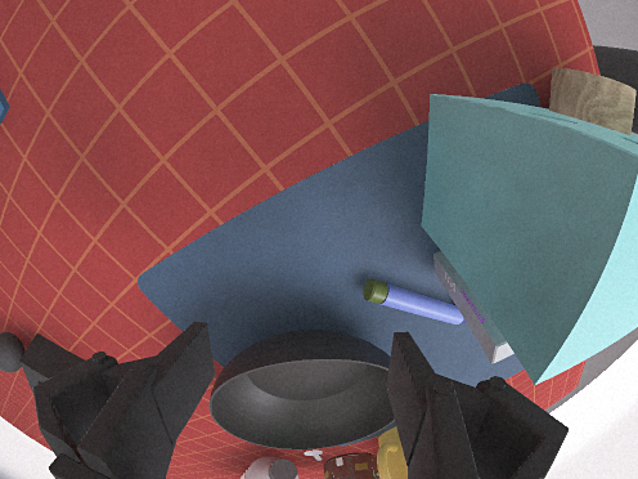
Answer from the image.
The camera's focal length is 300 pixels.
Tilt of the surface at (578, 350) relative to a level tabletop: 0°
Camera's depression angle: 59°
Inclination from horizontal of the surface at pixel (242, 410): 61°
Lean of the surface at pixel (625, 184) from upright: 0°
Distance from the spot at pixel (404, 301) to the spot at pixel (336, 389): 10.0 cm
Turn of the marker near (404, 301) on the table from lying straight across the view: 25°
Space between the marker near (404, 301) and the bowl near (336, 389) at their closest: 2.2 cm
